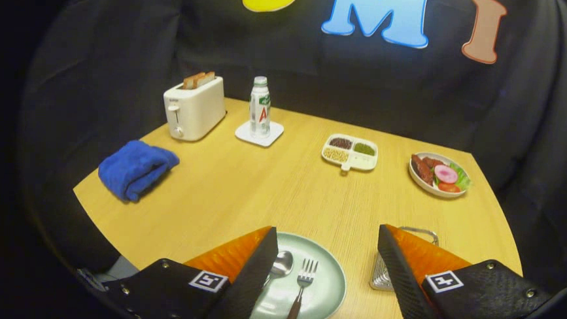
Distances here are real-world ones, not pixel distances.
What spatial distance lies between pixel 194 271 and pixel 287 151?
1.757 ft

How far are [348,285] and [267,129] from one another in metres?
0.515

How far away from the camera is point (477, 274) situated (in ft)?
0.161

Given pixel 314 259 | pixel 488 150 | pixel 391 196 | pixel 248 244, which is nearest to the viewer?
pixel 248 244

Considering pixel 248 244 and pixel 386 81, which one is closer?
pixel 248 244

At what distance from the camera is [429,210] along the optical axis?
1.279ft

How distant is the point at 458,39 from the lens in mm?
365

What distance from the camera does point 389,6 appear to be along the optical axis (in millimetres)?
403

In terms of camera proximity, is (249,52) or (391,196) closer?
(391,196)

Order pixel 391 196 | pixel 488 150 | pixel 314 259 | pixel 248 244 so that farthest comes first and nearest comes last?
pixel 488 150 > pixel 391 196 > pixel 314 259 > pixel 248 244

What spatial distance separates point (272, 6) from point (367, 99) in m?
0.507

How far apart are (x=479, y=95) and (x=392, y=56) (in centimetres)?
32.4

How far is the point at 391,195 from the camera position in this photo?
1.460ft

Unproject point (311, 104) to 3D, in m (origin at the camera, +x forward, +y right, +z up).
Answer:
(0.743, 0.096, 0.225)

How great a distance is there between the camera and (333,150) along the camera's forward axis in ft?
1.918

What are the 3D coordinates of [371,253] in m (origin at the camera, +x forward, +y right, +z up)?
(0.323, 0.144, -0.195)

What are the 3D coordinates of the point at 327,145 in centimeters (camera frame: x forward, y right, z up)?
(60.7, 12.5, 4.6)

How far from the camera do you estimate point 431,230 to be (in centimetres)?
34.2

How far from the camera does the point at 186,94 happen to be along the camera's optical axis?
54.2 centimetres

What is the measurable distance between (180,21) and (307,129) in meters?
0.874

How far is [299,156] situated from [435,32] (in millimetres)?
584

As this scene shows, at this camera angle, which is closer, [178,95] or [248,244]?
[248,244]

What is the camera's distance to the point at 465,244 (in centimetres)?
28.8
